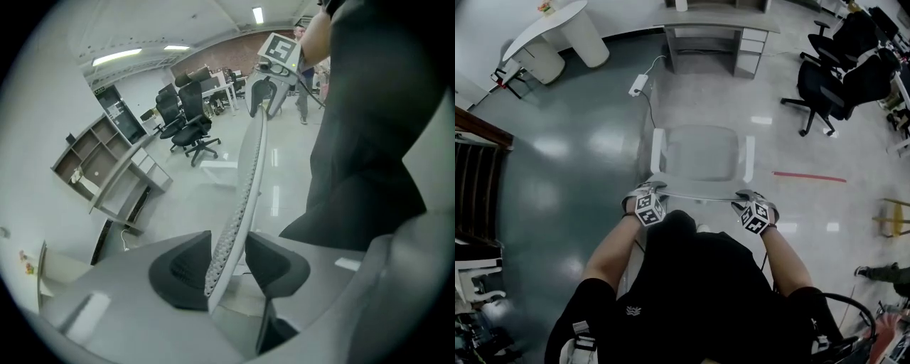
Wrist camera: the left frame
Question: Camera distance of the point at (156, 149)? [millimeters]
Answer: 2714 millimeters

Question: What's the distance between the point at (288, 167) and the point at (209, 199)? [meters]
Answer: 0.968 meters

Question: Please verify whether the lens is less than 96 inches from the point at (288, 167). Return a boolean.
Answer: true

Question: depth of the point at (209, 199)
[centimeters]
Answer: 118.5 centimeters

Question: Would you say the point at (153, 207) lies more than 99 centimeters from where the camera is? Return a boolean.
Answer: true

